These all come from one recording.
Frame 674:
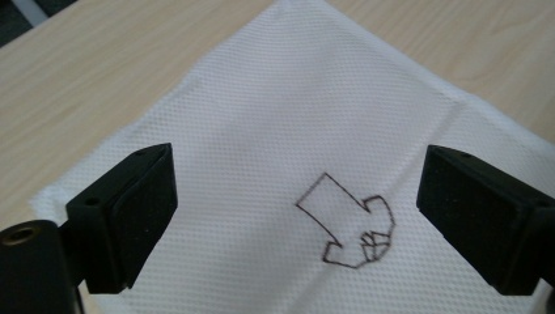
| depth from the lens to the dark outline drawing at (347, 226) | 19.9 centimeters |
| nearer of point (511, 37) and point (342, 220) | point (342, 220) |
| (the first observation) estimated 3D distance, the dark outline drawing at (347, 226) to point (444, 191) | 11.8 centimeters |
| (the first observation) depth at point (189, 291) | 18.8 centimeters |
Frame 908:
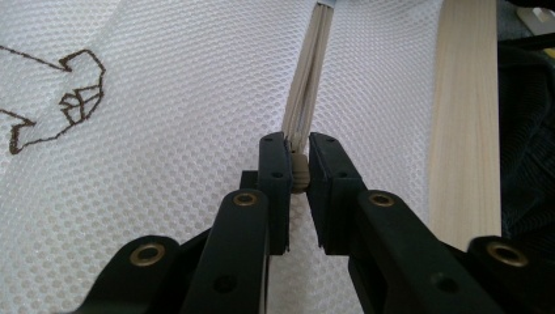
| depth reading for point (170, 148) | 14.0 centimeters |
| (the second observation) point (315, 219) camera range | 9.2 centimeters |
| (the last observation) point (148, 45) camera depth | 15.8 centimeters |
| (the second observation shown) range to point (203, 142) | 14.4 centimeters |
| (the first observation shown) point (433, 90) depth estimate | 24.0 centimeters |
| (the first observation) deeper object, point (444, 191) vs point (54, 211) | point (54, 211) |
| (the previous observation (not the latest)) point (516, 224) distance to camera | 6.6 centimeters |
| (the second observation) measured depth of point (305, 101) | 16.1 centimeters |
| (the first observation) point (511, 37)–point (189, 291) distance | 35.1 centimeters |
